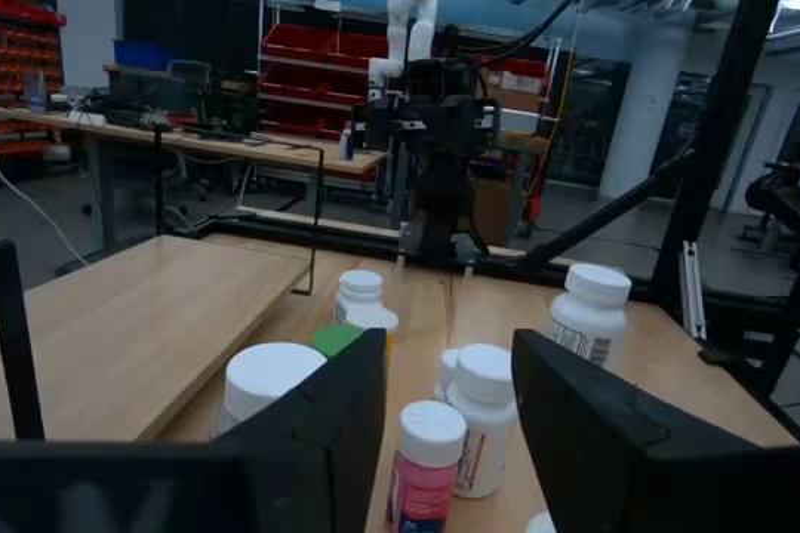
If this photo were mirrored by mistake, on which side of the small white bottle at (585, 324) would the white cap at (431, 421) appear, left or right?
right
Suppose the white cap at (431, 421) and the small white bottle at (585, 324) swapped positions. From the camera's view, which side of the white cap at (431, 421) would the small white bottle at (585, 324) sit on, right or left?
left
